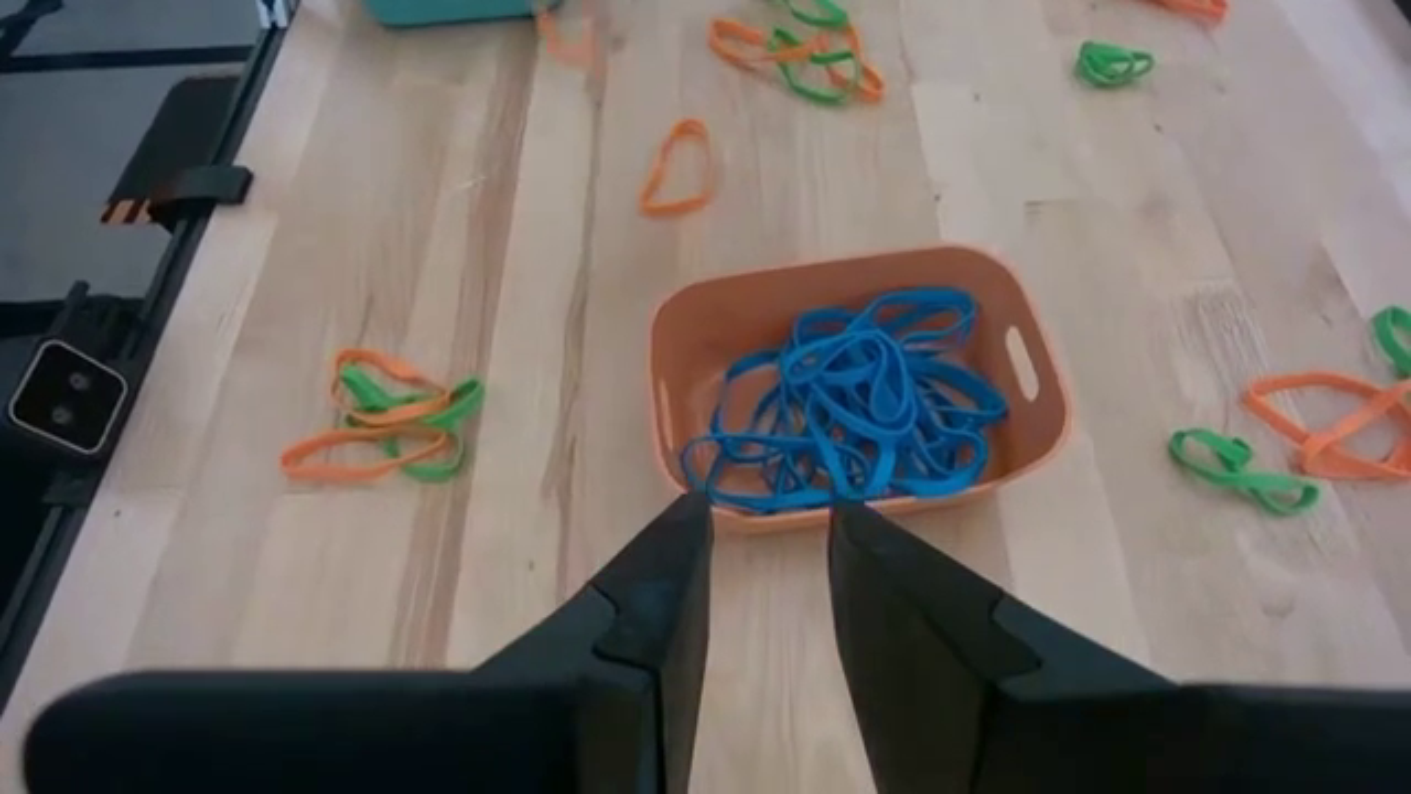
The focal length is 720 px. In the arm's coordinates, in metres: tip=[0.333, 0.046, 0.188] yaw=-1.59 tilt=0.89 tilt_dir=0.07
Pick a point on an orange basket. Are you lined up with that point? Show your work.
Orange basket: pixel (728, 318)
Where the gripper would land if lowered straight down: (795, 697)
Gap right in the image: about -0.020 m
Gap up in the image: about 0.152 m
Image right, in the arm's axes = (cos(yaw), sin(yaw)) = (cos(-1.59), sin(-1.59)) = (-0.019, -1.000)
Image up, in the arm's axes = (-sin(yaw), cos(yaw)) = (1.000, -0.019)
Move = gap right * image right + gap up * image up = -0.020 * (-0.019, -1.000) + 0.152 * (1.000, -0.019) = (0.152, 0.017) m
New position = tip + move = (0.333, 0.046) + (0.152, 0.017) = (0.485, 0.063) m
Length of the move = sqrt(0.152^2 + 0.017^2) = 0.153 m
Lined up (within 0.02 m)? 0.153 >= 0.02, so no
